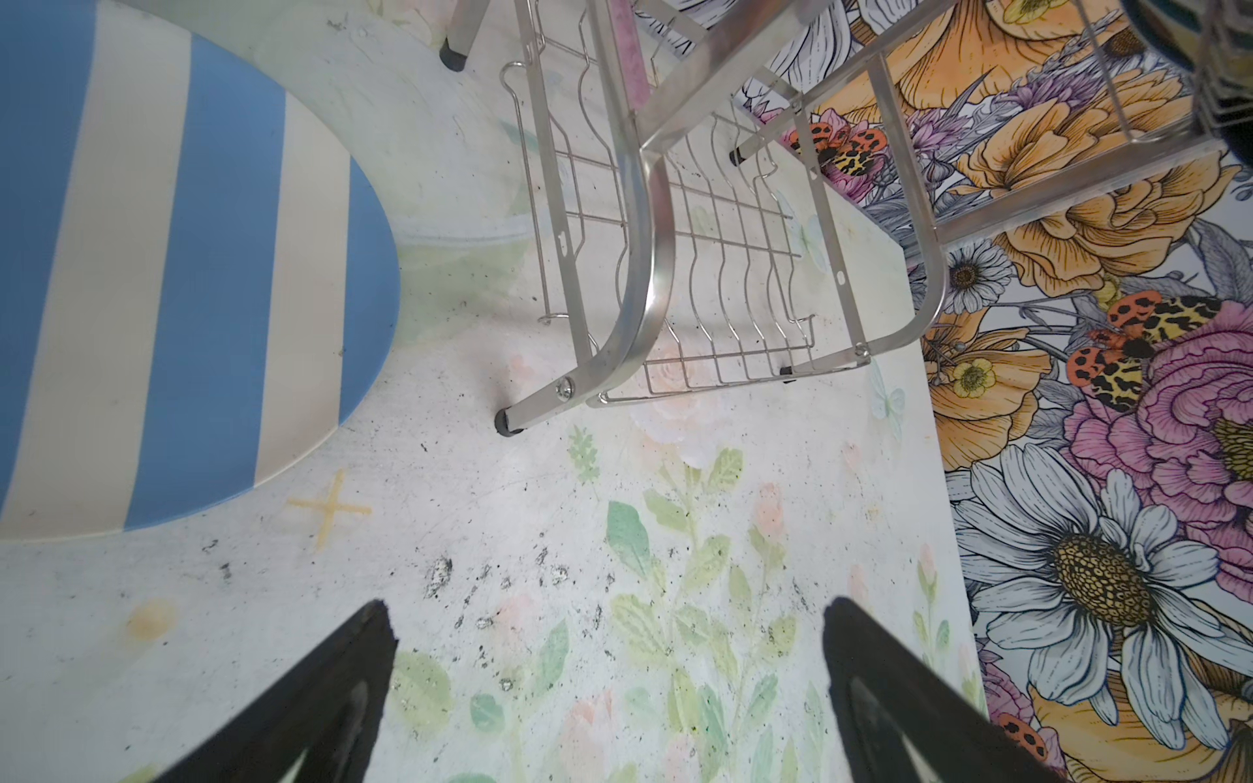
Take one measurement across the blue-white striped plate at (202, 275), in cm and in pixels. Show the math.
True size ≈ 20.1 cm
Edge pixels: (199, 38), (199, 509)
Size in pixels = 509 - 38 = 471 px
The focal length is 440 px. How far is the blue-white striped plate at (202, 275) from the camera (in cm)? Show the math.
Distance from the camera = focal length × true size / size in pixels = 440 × 20.1 / 471 = 18.8 cm
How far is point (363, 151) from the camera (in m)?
0.244
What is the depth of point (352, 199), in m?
0.229
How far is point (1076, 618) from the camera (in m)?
0.594
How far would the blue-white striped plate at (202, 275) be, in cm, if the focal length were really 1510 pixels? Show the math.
Distance from the camera = focal length × true size / size in pixels = 1510 × 20.1 / 471 = 64.4 cm
